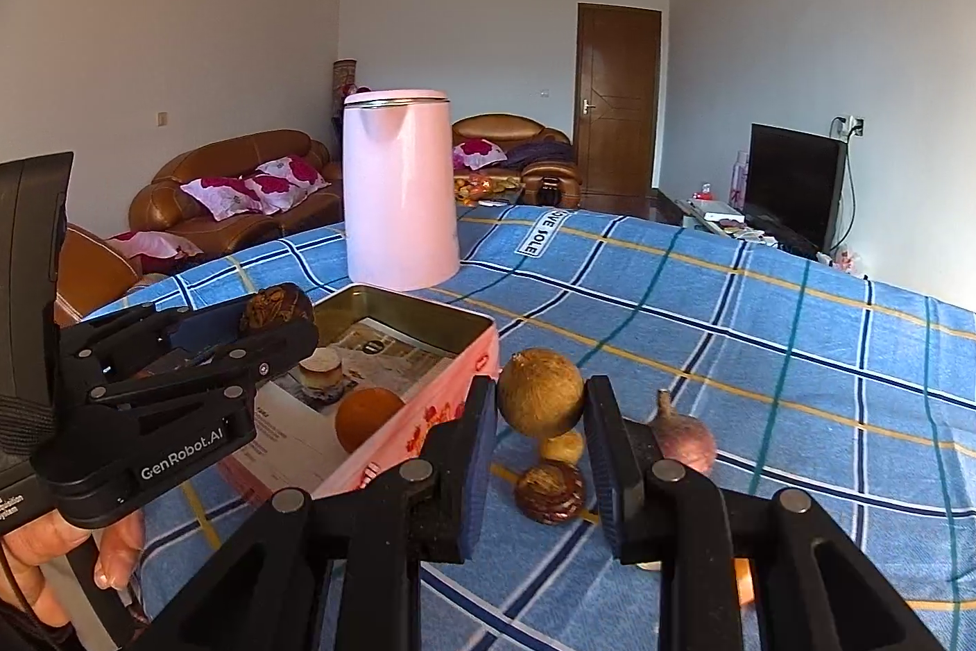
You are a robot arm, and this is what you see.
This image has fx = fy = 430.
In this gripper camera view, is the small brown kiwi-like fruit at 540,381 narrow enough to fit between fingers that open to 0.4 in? no
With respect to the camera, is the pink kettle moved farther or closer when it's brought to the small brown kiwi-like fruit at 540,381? closer
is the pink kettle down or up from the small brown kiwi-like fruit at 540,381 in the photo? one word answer up
